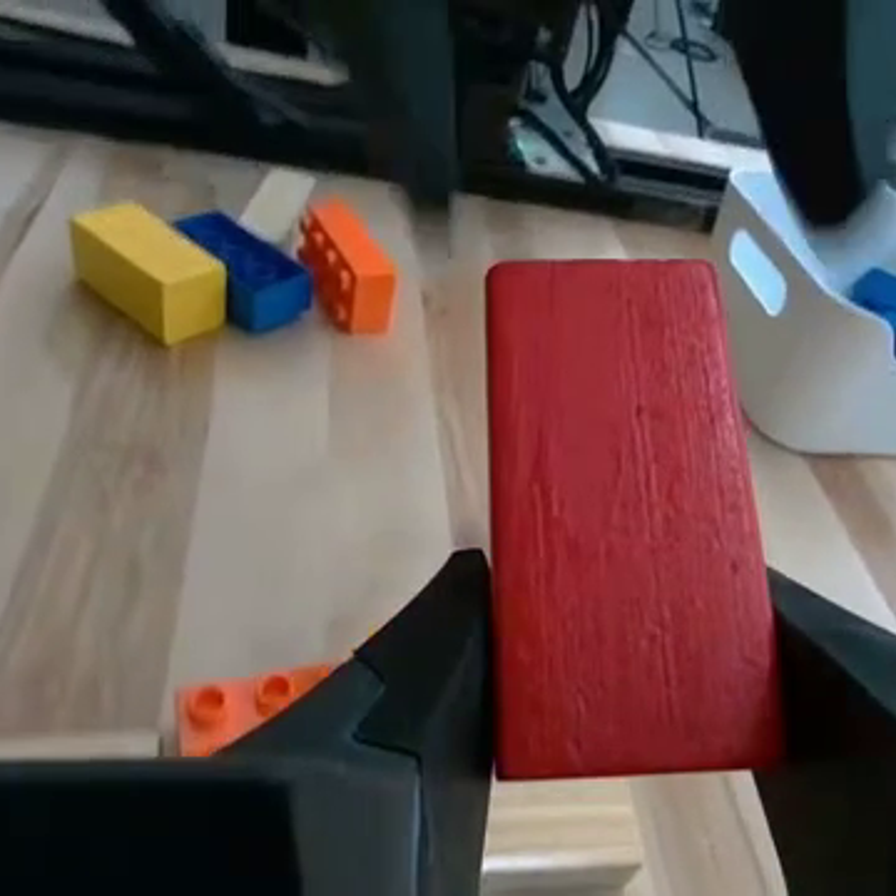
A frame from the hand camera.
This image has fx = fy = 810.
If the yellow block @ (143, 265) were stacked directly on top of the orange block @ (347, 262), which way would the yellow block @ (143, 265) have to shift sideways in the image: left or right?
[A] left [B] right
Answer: [B]
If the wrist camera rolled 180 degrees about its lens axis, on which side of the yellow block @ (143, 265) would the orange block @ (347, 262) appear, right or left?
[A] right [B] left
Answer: [B]
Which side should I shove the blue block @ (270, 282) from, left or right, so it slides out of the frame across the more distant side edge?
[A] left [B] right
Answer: [A]
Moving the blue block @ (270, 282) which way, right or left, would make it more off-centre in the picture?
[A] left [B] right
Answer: [A]
